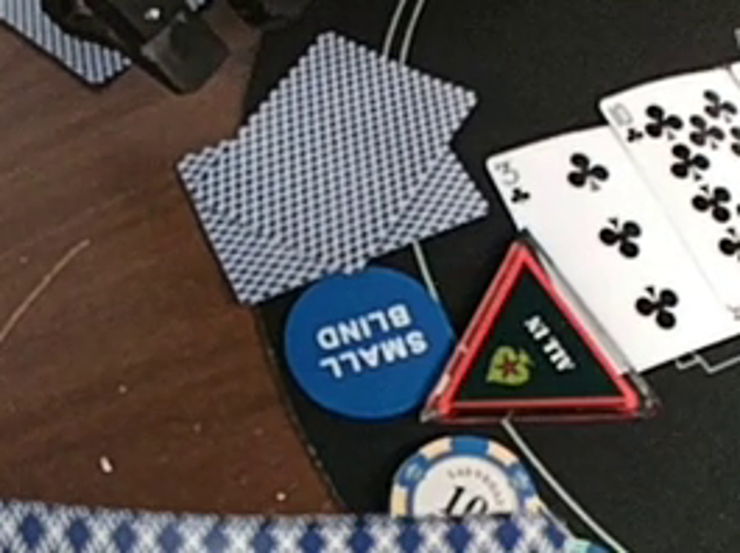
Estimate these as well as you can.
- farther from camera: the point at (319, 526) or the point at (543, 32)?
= point at (543, 32)
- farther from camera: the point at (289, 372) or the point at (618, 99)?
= point at (618, 99)
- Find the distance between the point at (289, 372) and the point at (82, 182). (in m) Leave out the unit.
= 0.102
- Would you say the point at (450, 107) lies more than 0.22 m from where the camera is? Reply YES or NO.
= YES
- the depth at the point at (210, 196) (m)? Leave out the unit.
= 0.302
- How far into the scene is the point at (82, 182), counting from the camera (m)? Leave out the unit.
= 0.309
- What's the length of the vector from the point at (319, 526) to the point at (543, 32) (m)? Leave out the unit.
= 0.298
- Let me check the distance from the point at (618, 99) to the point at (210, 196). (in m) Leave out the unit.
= 0.146
